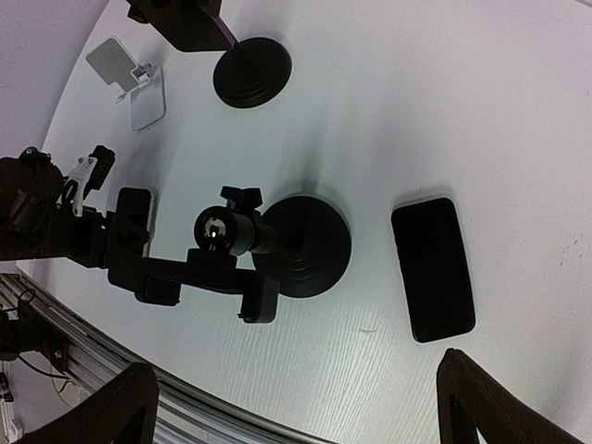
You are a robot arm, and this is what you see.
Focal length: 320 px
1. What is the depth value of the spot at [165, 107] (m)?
0.442 metres
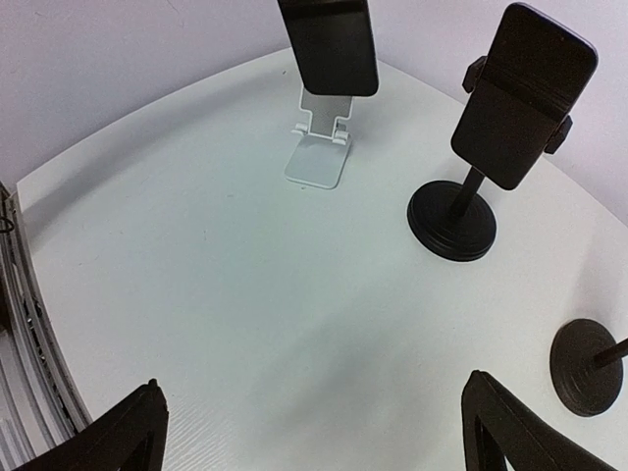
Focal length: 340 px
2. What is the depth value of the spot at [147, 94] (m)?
0.520 metres
